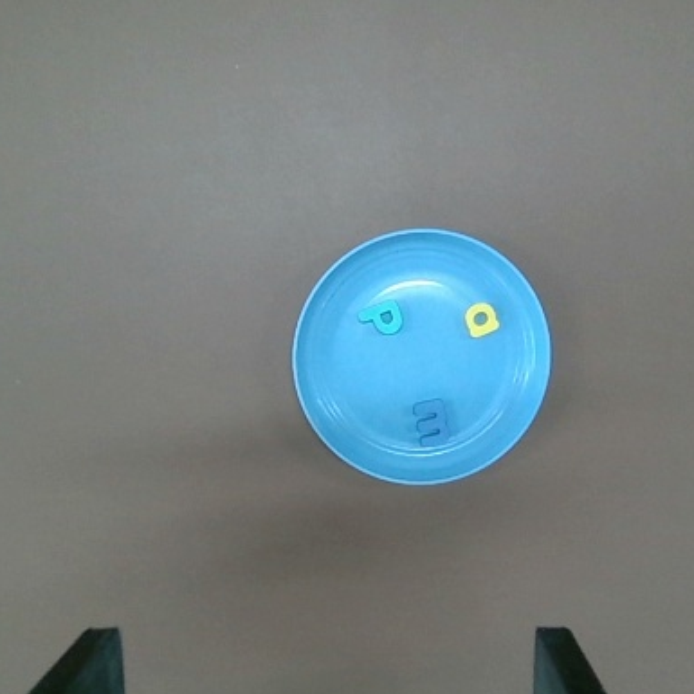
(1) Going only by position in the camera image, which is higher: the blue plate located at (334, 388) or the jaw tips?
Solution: The blue plate located at (334, 388)
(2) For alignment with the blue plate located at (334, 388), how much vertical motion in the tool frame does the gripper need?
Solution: Up 2.2 centimetres
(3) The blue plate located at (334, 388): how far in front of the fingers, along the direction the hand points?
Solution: 38.5 centimetres
